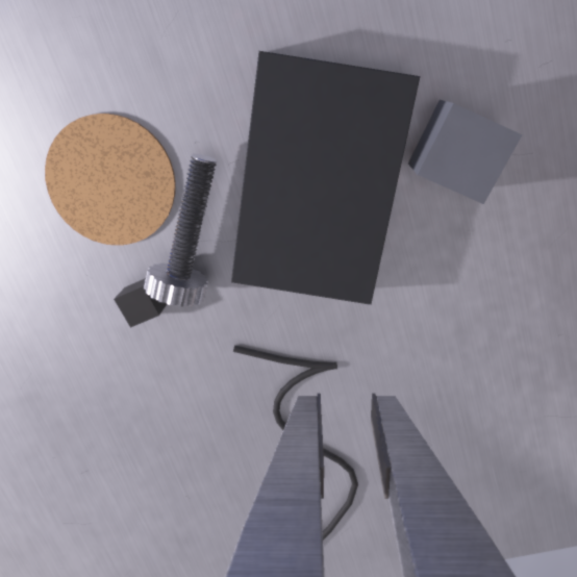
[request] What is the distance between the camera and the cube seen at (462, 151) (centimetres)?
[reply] ~39.0 cm.
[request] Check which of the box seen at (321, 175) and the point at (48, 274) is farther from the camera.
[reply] The point at (48, 274).
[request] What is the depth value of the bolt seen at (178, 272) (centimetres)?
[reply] ~45.2 cm.
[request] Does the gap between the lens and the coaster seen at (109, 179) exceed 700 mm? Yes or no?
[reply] No.
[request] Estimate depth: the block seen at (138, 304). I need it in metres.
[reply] ~0.469 m.
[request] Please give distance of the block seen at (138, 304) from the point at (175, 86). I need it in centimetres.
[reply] ~17.0 cm.
